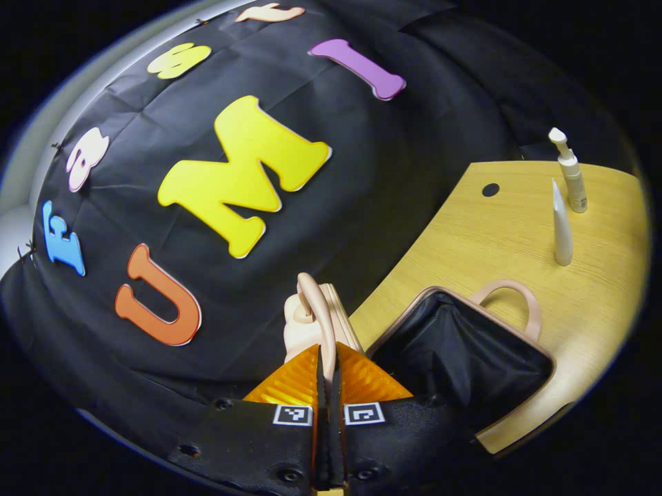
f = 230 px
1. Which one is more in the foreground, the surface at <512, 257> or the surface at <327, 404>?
surface at <327, 404>
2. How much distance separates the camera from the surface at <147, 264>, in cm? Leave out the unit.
41.1
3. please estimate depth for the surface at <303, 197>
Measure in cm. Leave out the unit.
43.6
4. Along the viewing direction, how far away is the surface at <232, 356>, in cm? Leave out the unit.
50.6
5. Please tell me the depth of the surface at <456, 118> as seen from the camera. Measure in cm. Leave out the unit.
43.8
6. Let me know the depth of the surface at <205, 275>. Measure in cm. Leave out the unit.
44.4
